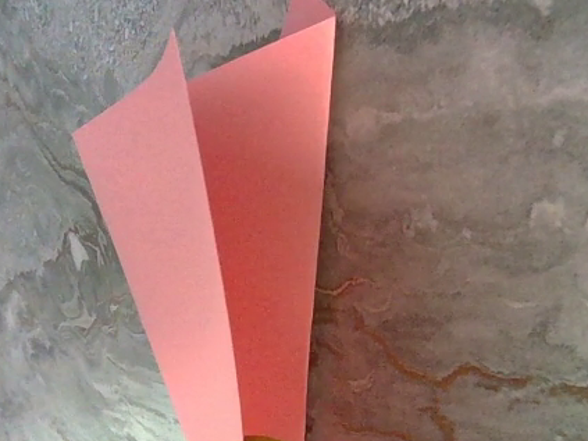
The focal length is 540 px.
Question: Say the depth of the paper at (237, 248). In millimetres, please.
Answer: 118 millimetres

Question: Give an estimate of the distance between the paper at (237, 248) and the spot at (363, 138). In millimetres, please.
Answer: 35 millimetres

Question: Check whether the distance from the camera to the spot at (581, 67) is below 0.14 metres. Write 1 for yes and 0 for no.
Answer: 1

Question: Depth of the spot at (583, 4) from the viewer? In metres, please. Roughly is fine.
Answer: 0.07 metres

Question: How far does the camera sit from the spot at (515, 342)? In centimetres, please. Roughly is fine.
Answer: 9 centimetres

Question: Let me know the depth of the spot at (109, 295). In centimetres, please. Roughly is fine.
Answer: 23 centimetres

